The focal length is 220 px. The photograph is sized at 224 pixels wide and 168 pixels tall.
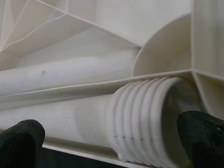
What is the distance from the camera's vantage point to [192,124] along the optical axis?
0.277 feet

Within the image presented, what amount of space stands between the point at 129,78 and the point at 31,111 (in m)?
0.09

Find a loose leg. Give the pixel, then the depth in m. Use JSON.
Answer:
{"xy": [78, 120], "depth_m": 0.133}

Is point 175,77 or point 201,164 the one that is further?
point 175,77

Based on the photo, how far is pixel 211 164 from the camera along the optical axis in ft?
0.23

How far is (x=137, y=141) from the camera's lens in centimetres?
9.6

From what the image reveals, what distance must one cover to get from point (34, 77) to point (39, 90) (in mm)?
13

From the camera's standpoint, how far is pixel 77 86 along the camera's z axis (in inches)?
5.73

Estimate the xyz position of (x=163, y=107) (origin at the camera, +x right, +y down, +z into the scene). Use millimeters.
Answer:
(21, 10, 93)

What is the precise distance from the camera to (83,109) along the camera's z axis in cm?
13.3

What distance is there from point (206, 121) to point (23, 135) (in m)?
0.07

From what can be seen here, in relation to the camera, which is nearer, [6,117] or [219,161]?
[219,161]

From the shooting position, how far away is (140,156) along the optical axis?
0.10 m

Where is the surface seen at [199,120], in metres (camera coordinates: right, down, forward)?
(0.032, 0.014, 0.083)

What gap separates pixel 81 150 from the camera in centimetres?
13.9

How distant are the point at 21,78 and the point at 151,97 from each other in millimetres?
133

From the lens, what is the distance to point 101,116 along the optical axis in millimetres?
118

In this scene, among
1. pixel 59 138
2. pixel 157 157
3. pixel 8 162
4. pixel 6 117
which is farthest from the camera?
pixel 6 117
